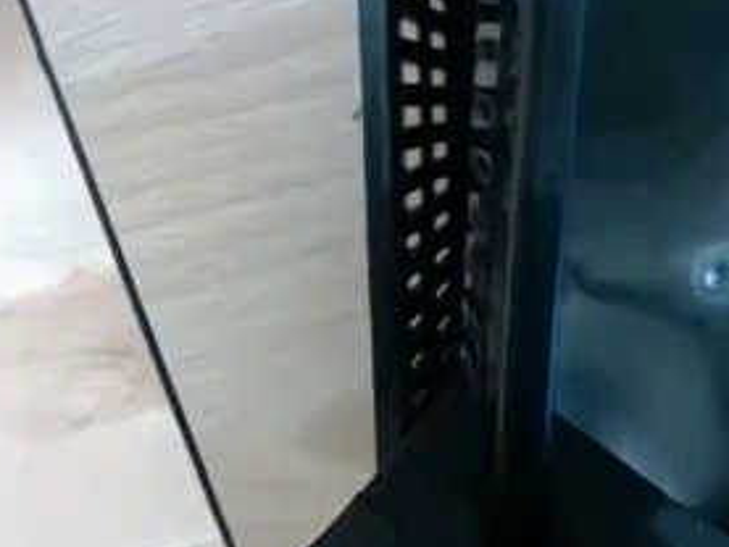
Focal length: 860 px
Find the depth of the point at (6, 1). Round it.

About 25 cm

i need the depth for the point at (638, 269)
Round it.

About 15 cm

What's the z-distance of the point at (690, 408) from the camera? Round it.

About 16 cm

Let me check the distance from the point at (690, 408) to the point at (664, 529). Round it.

About 10 cm

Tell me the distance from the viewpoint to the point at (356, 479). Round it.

About 20 cm

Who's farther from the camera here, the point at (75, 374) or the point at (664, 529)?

The point at (75, 374)

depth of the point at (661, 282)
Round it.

About 16 cm

